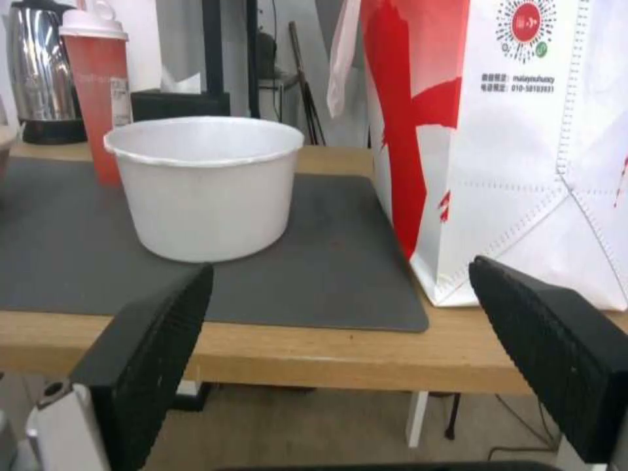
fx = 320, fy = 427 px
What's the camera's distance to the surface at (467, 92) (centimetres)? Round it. Around 27cm.
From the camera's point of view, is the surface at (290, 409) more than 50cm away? yep
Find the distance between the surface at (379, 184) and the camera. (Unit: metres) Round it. 0.40m, roughly.
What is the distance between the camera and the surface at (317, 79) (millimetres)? Around 3083mm.
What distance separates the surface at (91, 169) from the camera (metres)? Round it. Looks like 0.60m.
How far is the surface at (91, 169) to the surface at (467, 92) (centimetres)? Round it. approx 65cm
